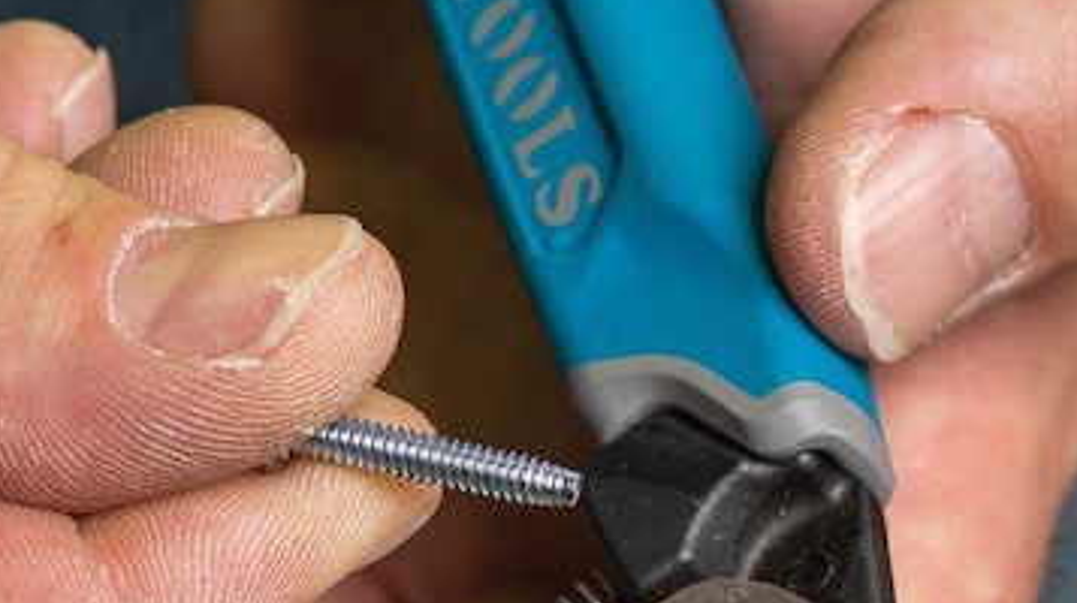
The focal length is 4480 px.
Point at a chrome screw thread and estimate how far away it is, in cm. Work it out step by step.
Position in the image: (447, 462)
Edges: (309, 435), (580, 489)
Size in pixels = sqrt((580 - 309)^2 + (489 - 435)^2) = 276 px
Real size: about 1.7 cm
Distance = focal length * real size / size in pixels = 4480 * 1.7 / 276 = 27.6 cm
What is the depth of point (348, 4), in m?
0.36
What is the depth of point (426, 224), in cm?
35.0
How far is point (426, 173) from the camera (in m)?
0.35
